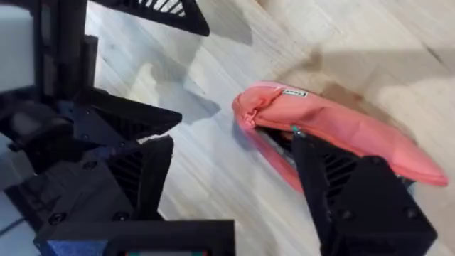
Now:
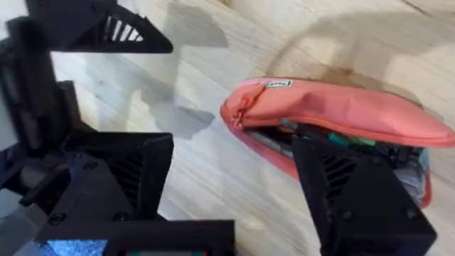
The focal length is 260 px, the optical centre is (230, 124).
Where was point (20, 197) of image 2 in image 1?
[10, 141]
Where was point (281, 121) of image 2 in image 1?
[291, 127]
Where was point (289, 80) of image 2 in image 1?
[304, 92]
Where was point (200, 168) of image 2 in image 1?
[192, 154]
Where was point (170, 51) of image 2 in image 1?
[207, 34]
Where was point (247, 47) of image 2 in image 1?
[270, 50]
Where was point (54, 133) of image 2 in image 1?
[69, 87]
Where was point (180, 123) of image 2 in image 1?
[184, 106]
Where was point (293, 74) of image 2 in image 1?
[307, 87]
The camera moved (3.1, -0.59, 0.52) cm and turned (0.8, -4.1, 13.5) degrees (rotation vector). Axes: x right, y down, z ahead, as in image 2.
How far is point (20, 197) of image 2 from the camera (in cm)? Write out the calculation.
Same point in image 1: (10, 141)
Lens distortion: small
Without the rotation = (10, 141) rotated by (-0.8, 4.1, -13.5) degrees = (49, 190)
Disparity in x = 49 - 20 = 29 px
Pixels from centre = 49 - 230 = -181 px
Depth = (focal length * move right - pixels from centre * move ahead) / disparity = (260 * 3.1 - (-181) * 0.52) / 29 = (806 - (-94.12)) / 29 = 900.12 / 29 = 31.0 cm
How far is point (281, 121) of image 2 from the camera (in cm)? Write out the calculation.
Same point in image 1: (291, 127)
Lens distortion: small
Without the rotation = (291, 127) rotated by (-0.8, 4.1, -13.5) degrees = (310, 114)
Disparity in x = 310 - 281 = 29 px
Pixels from centre = 310 - 230 = 80 px
Depth = (focal length * move right - pixels from centre * move ahead) / disparity = (260 * 3.1 - 80 * 0.52) / 29 = (806 - 41.6) / 29 = 764.4 / 29 = 26.4 cm
